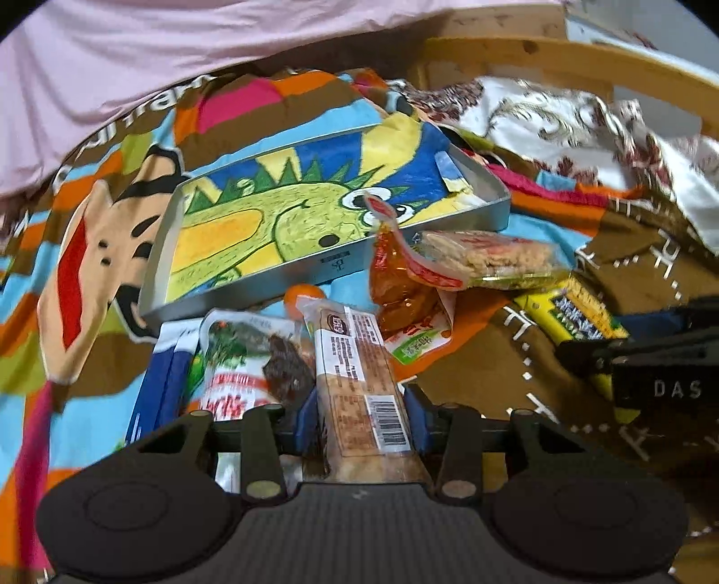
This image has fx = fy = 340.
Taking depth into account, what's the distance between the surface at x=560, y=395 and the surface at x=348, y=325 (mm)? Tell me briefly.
The real-world distance between the surface at x=560, y=395 and the surface at x=348, y=325 is approximately 126mm.
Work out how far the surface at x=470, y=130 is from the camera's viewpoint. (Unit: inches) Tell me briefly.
The estimated depth of the surface at x=470, y=130 from the camera is 16in.
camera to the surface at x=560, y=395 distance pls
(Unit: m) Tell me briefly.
Along the camera's viewing axis, the surface at x=560, y=395 is 0.16m out.
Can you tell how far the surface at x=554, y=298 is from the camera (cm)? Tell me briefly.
The distance from the camera to the surface at x=554, y=298 is 19cm.
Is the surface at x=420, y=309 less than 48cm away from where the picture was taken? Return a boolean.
true
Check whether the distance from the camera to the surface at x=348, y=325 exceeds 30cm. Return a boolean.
false
